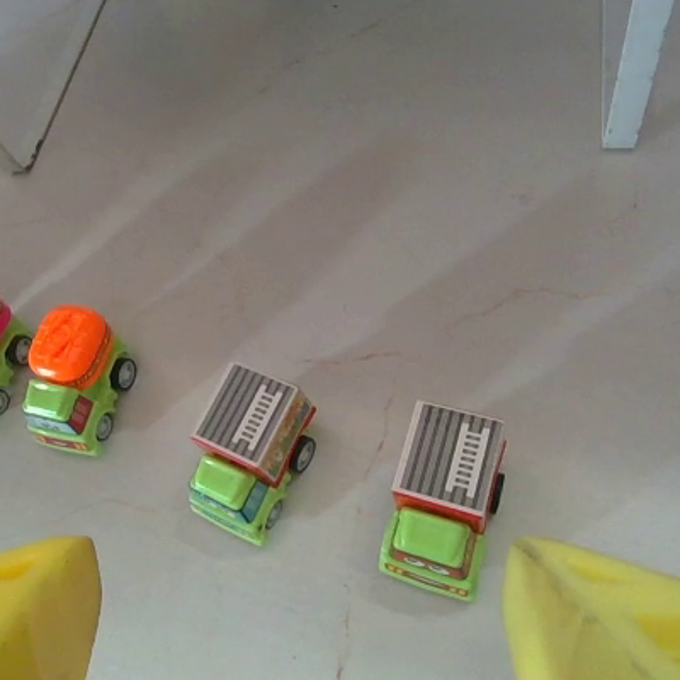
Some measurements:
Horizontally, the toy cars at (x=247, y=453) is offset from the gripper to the left.
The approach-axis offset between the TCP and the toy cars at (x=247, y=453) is 9.6 cm.
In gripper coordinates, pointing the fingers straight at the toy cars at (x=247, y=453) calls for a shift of 1.6 cm to the left and 5.2 cm down.
